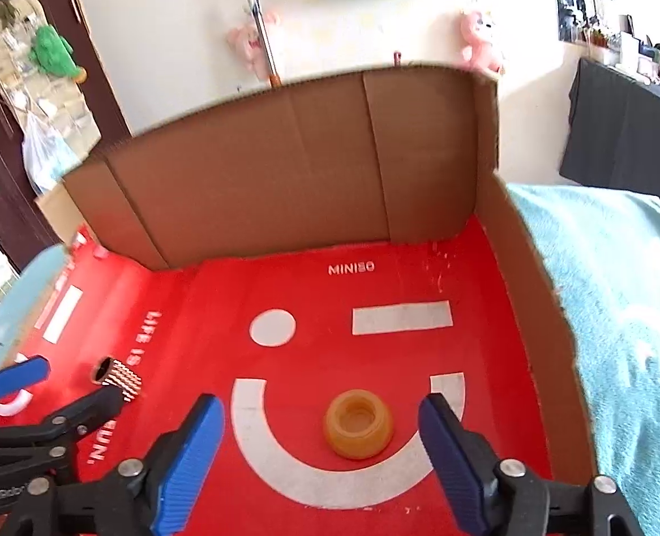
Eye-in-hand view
[request] Which has the larger distance to the camera, point (141, 168) or point (523, 80)?
[reply] point (523, 80)
[request] Is point (134, 313) nearer the camera than point (546, 373) is?
[reply] nope
[request] So which is further, point (563, 315) or point (246, 219)?
[reply] point (246, 219)
[request] the depth at point (235, 63)?
[reply] 1082 mm
[request] What's the straight distance from point (563, 315) over to point (546, 373)?
[reply] 31 mm
